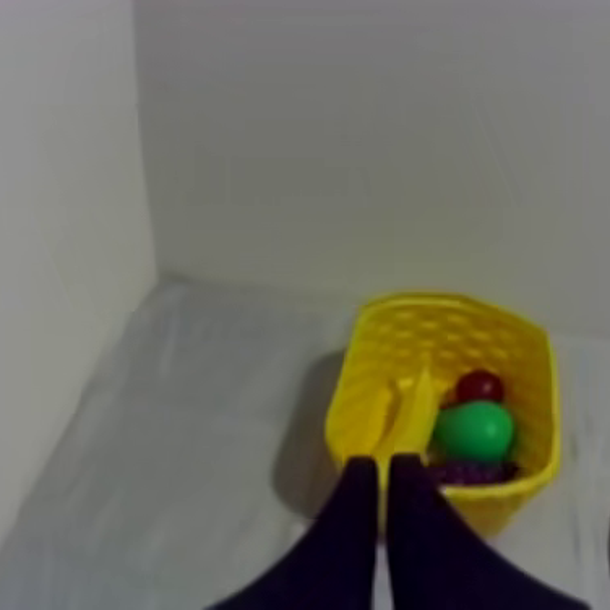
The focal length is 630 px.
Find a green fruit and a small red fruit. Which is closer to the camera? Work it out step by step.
Green fruit: at (472, 432), depth ≈ 57.3 cm
Small red fruit: at (479, 388), depth ≈ 63.2 cm
Comparison: 57.3 < 63.2
Closer to the camera: green fruit
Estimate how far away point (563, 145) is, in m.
0.642
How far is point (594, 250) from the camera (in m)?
0.708
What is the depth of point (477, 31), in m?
0.586
